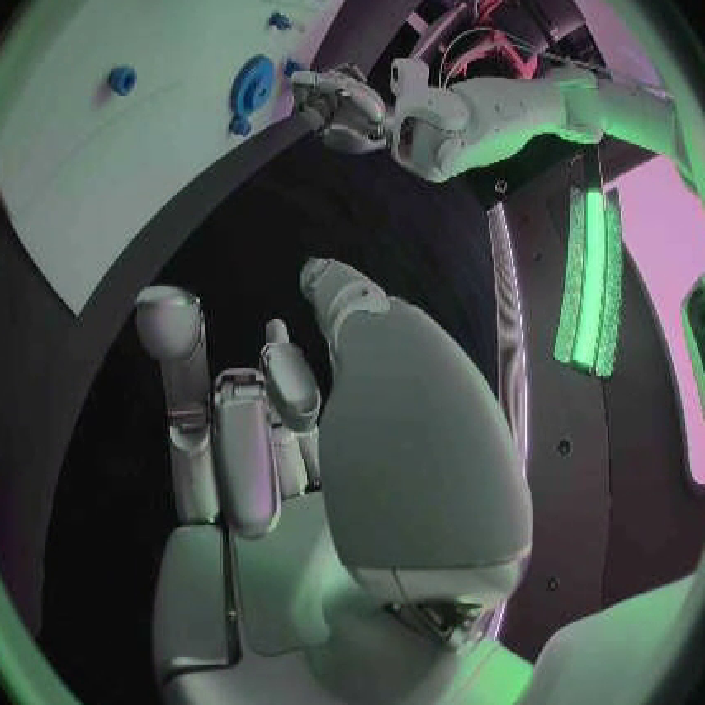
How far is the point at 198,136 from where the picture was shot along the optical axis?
15.6 centimetres

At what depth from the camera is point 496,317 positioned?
1639mm

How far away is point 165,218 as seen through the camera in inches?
7.69

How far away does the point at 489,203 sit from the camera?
90.16 inches

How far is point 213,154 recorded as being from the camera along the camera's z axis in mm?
200

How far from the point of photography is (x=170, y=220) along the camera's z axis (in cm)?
20.7

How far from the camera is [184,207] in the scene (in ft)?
0.720

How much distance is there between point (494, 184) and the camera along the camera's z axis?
7.065ft

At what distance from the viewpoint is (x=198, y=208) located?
25.7cm
